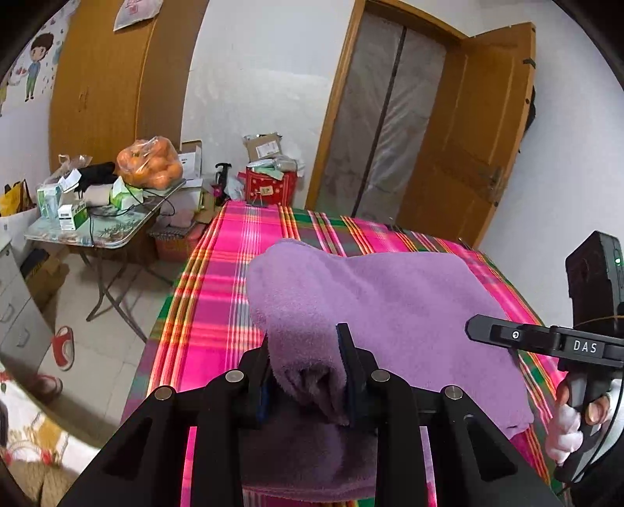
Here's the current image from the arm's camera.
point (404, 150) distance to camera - 171 cm
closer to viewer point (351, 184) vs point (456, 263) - Point (456, 263)
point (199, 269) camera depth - 30 cm
